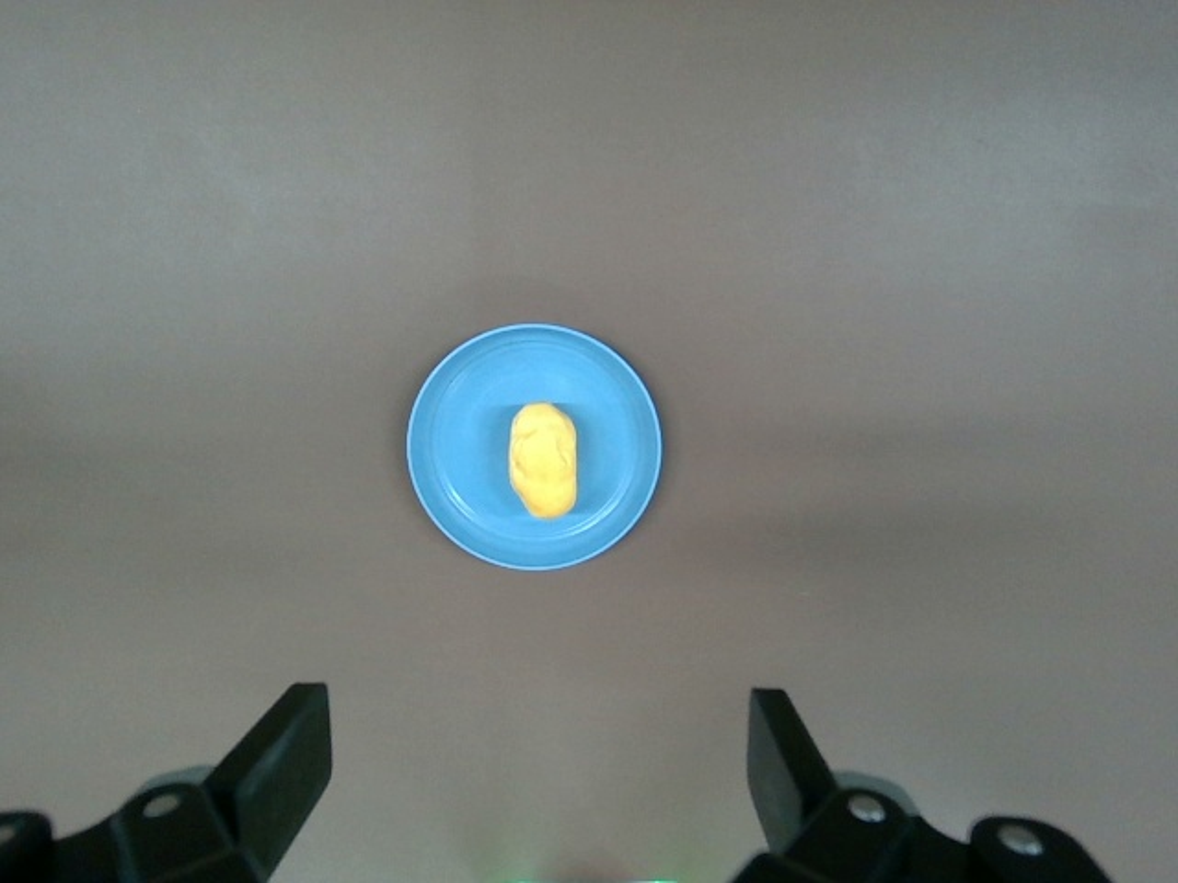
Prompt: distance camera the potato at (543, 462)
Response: 52.6 cm

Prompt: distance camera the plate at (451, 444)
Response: 57.1 cm

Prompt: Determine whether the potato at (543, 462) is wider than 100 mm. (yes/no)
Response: no

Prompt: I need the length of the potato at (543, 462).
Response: 8.6 cm

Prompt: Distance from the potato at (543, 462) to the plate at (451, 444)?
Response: 9.0 cm

